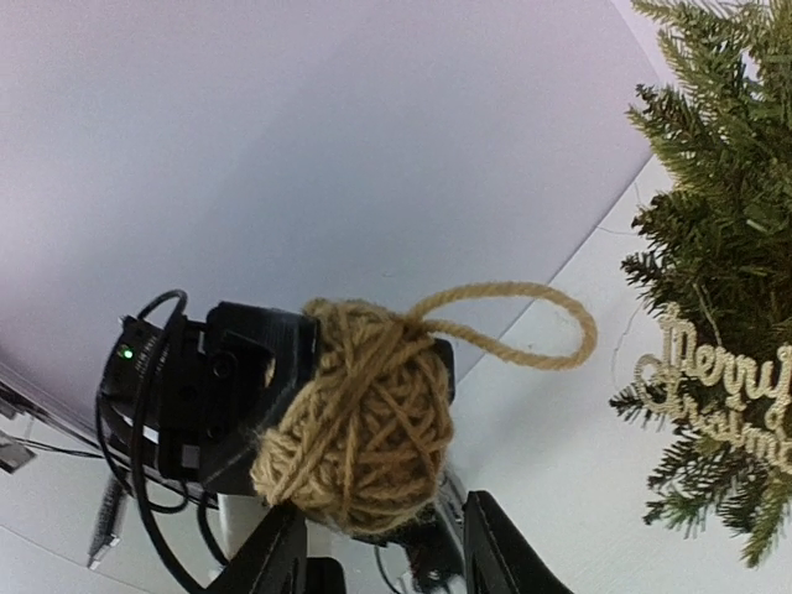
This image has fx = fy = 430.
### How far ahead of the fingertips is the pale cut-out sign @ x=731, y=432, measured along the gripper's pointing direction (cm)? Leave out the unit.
2.4

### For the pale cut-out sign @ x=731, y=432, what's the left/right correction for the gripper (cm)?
right by 13.4

